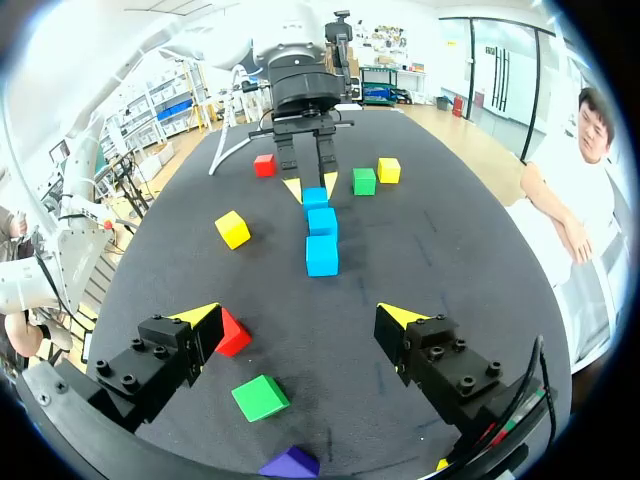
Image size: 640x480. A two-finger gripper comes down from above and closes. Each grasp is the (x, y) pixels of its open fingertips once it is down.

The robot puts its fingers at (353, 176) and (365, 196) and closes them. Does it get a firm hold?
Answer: Yes

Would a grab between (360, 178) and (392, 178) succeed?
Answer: No

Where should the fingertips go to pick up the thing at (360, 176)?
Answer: [[346, 186], [380, 185]]

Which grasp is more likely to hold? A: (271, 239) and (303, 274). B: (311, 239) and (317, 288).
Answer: B

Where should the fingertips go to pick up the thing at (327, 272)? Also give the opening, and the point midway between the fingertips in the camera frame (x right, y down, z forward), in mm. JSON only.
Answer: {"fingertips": [[299, 262], [346, 259]], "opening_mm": 50, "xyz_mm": [18, 30, 219]}

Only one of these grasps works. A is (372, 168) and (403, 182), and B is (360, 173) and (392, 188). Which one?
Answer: A

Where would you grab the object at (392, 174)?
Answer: [[372, 174], [402, 175]]

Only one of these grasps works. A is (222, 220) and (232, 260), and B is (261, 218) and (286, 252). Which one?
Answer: A

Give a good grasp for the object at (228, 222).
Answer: [[217, 246], [251, 224]]

